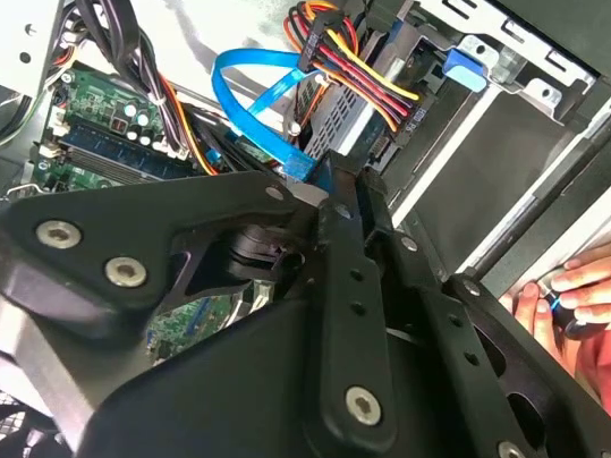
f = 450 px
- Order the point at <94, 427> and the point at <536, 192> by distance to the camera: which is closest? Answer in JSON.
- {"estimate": "point at <94, 427>"}
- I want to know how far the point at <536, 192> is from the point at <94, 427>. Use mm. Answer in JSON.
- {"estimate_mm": 193}
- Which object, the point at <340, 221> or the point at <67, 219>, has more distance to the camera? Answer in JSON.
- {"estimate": "point at <340, 221>"}
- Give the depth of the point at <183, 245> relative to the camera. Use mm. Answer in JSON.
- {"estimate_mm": 92}
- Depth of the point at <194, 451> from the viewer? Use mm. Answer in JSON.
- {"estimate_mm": 58}
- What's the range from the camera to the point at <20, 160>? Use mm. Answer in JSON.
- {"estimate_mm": 340}
